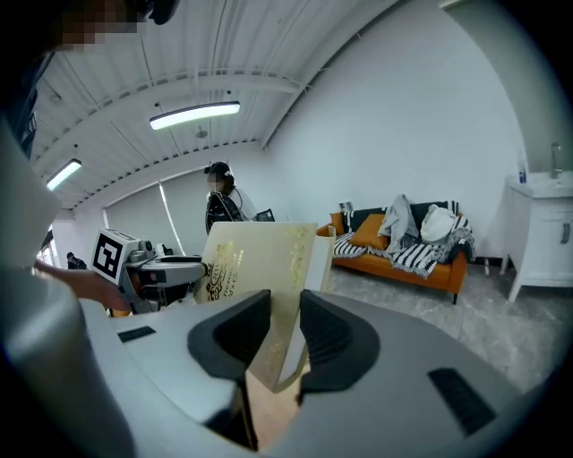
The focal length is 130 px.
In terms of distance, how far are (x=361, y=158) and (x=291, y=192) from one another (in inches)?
74.33

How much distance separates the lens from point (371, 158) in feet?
4.501

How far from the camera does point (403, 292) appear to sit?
3.050 feet

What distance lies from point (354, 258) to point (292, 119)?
2600 millimetres

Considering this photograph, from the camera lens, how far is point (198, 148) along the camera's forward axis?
8.176 feet

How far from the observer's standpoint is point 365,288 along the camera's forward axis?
1.207 m

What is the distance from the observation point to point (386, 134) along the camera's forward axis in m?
1.101

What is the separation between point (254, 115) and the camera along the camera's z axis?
85.32 inches

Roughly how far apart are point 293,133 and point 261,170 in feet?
4.470

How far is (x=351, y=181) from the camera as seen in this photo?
1.732 m

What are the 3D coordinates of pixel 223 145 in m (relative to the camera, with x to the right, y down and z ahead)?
(-1.561, -1.952, 2.831)

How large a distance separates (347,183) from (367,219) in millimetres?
621

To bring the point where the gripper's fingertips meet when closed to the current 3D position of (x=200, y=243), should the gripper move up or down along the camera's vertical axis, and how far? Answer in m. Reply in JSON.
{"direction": "down", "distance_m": 0.384}

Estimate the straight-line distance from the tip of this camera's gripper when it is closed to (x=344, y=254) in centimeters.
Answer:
145.5

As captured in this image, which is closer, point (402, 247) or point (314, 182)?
point (402, 247)

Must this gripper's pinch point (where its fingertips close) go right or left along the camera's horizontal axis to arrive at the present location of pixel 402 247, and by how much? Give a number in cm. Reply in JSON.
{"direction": "right", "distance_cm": 99.8}

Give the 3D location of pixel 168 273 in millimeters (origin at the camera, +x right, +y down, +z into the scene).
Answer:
(-188, 76, 167)

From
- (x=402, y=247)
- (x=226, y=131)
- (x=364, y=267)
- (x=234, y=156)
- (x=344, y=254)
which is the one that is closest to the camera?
(x=402, y=247)

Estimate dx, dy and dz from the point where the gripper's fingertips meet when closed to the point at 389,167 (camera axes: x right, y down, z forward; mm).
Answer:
(1140, -698, 1127)

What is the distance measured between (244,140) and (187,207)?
2147 mm

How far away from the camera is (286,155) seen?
2.795m

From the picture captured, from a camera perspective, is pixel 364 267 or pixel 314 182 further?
pixel 314 182

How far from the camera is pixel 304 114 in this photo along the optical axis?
190.7cm

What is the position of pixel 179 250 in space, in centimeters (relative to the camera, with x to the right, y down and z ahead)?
(-250.2, 57.3, 262.1)

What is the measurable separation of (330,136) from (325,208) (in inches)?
47.36

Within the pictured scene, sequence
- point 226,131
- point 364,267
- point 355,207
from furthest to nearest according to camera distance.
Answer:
point 226,131 > point 355,207 > point 364,267
